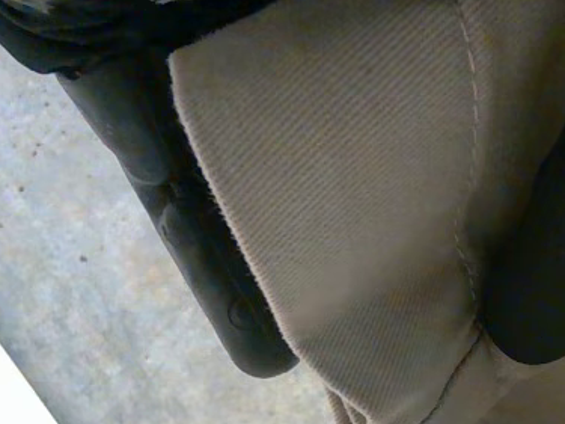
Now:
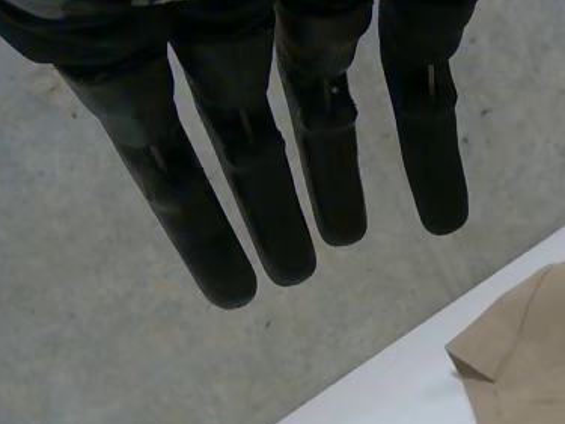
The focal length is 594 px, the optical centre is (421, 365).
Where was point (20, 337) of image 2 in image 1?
out of view
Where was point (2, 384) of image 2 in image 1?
out of view
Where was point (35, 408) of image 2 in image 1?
out of view
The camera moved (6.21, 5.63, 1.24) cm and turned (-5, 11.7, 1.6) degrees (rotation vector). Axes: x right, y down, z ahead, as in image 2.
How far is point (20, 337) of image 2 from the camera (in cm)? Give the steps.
In image 1: out of view, so can't triangulate
Depth: about 60.2 cm
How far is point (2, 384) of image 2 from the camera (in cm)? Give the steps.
In image 1: out of view, so can't triangulate
Depth: about 60.5 cm
